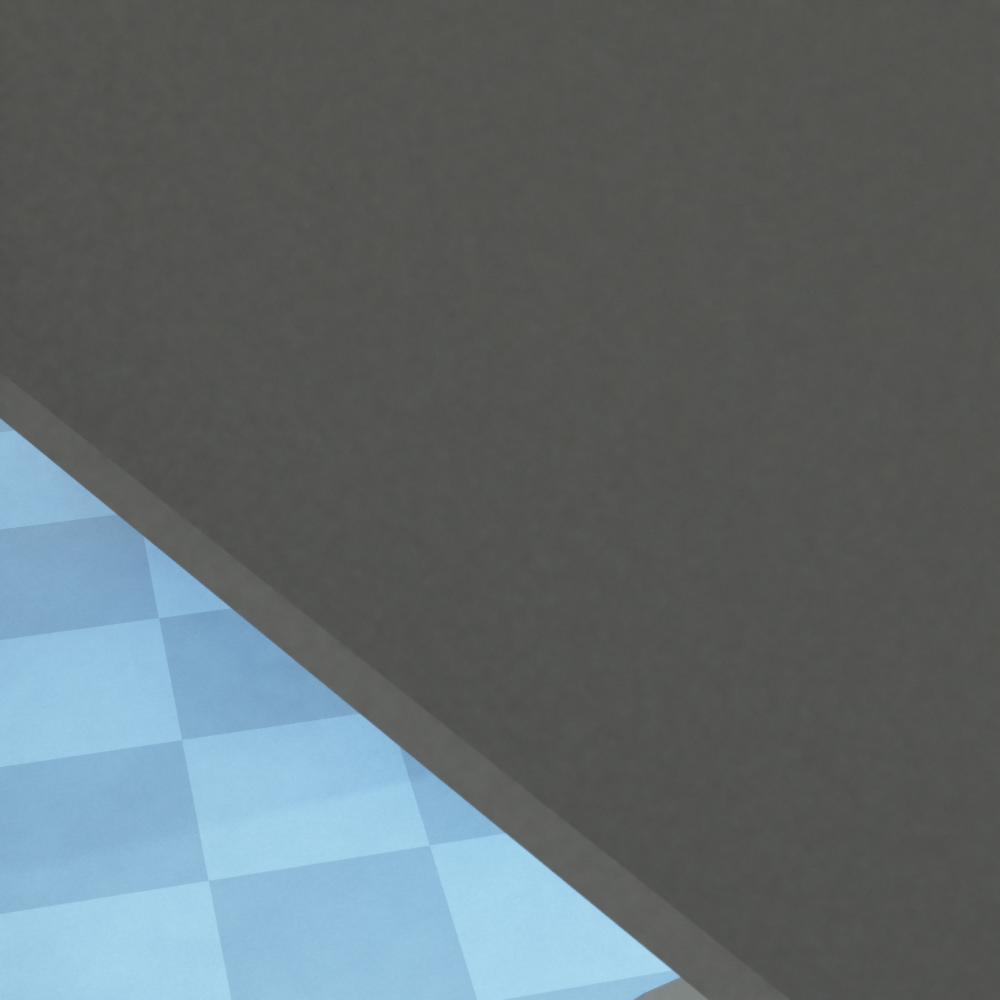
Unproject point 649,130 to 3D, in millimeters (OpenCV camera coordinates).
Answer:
(15, -37, 235)

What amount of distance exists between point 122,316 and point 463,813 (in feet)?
0.550

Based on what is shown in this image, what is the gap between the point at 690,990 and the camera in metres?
0.424

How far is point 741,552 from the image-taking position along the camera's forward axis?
0.815 feet

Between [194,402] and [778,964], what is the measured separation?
121mm

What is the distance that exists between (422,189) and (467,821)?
0.750 feet

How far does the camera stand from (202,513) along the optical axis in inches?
13.72

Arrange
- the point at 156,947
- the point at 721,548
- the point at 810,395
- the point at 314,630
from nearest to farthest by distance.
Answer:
1. the point at 810,395
2. the point at 721,548
3. the point at 314,630
4. the point at 156,947

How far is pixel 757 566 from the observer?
0.247m

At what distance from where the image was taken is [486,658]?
0.979 feet

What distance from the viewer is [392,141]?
0.273 m

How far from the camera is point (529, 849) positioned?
1.012 feet

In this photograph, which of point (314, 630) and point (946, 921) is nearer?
point (946, 921)

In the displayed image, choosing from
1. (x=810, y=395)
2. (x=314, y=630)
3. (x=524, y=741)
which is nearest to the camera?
(x=810, y=395)

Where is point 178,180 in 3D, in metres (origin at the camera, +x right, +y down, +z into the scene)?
(-0.043, -0.043, 0.317)

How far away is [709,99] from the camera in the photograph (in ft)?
0.744

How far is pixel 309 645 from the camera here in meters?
0.338

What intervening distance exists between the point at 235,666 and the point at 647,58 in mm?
307

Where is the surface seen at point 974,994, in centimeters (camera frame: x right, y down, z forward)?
(4.9, 5.1, 24.4)

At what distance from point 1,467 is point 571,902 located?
0.207 meters

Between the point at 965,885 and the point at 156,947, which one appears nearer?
the point at 965,885

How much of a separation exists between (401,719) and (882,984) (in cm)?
9.0
